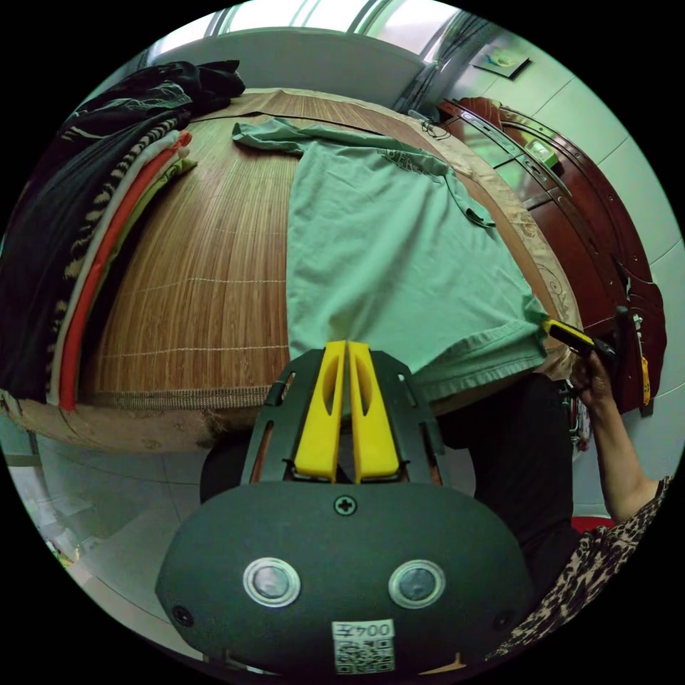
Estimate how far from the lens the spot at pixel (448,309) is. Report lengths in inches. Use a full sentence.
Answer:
The distance from the camera to the spot at pixel (448,309) is 10.3 inches.
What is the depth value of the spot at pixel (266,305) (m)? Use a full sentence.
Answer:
The spot at pixel (266,305) has a depth from the camera of 0.188 meters.
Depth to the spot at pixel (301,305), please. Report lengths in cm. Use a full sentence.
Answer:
The spot at pixel (301,305) is at a depth of 18.9 centimeters.
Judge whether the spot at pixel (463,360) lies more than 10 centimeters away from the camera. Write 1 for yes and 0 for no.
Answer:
1
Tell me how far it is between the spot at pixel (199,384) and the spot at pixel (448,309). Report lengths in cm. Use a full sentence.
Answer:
distance from the spot at pixel (199,384) to the spot at pixel (448,309) is roughly 30.8 centimeters
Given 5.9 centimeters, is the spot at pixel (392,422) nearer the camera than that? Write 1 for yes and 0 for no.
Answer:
0
